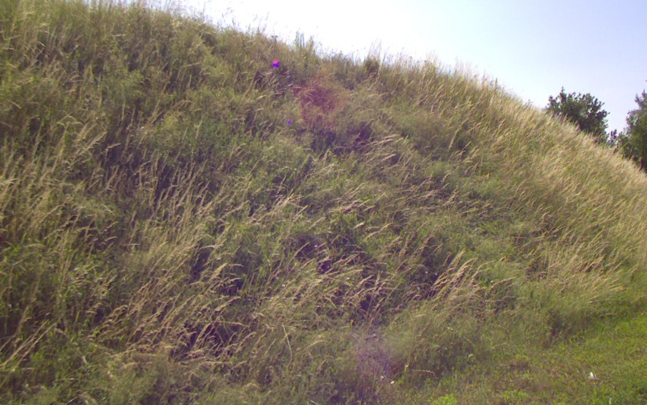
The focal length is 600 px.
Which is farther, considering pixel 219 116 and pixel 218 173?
pixel 219 116

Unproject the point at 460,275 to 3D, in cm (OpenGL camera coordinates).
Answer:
(166, -85, -735)

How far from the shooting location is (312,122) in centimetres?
1004

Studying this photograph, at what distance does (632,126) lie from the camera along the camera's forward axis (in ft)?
225

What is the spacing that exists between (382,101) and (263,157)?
20.5ft

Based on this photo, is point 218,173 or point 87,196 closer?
point 87,196

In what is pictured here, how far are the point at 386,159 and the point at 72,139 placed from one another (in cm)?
501

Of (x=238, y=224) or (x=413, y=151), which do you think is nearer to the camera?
(x=238, y=224)

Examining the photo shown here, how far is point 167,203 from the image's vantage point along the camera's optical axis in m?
6.13

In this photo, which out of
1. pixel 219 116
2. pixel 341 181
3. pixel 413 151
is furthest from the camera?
pixel 413 151

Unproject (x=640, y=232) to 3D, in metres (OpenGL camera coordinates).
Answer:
(6.06, -0.54, -11.71)

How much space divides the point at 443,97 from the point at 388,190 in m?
7.67

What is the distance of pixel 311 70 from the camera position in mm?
11070

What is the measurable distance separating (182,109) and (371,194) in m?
2.94

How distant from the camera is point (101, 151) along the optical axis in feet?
22.1

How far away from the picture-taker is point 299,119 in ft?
31.0

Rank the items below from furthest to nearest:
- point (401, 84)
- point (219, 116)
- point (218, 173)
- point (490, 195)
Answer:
point (401, 84) → point (490, 195) → point (219, 116) → point (218, 173)

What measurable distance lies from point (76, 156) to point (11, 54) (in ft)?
7.29

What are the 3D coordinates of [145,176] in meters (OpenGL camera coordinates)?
(-2.04, 0.29, -6.75)

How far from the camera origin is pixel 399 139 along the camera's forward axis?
10701mm

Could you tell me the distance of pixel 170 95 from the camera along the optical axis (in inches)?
333

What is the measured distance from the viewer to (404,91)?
532 inches

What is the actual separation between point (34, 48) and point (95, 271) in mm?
4253
